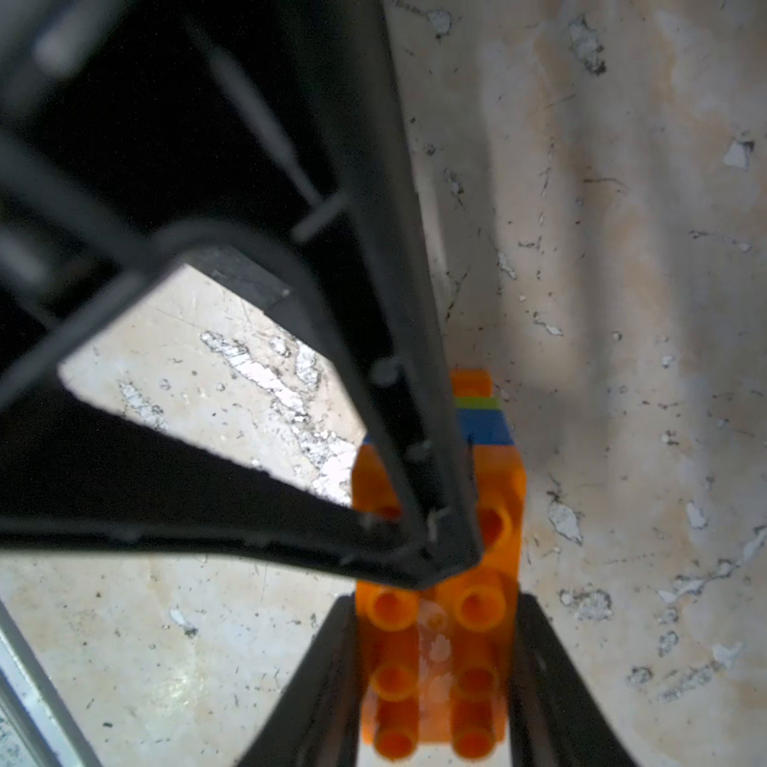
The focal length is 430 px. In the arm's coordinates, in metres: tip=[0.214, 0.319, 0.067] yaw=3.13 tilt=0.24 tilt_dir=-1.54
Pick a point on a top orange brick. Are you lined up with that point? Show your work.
Top orange brick: at (480, 604)
Where the gripper would land: (422, 619)
Gap right in the image ≈ 0.010 m
Gap up in the image ≈ 0.014 m
Image right, in the arm's axes = (cos(yaw), sin(yaw)) = (cos(3.13), sin(3.13)) = (-1.000, 0.012)
Image up, in the arm's axes = (-sin(yaw), cos(yaw)) = (-0.012, -1.000)
Move = gap right × image right + gap up × image up = 0.010 × (-1.000, 0.012) + 0.014 × (-0.012, -1.000) = (-0.010, -0.014) m
Goal = tip + move = (0.214, 0.319) + (-0.010, -0.014) = (0.204, 0.305) m
Length of the move = √((-0.010)² + (-0.014)²) = 0.017 m
Lined up (within 0.02 m)? 0.017 < 0.02, so yes
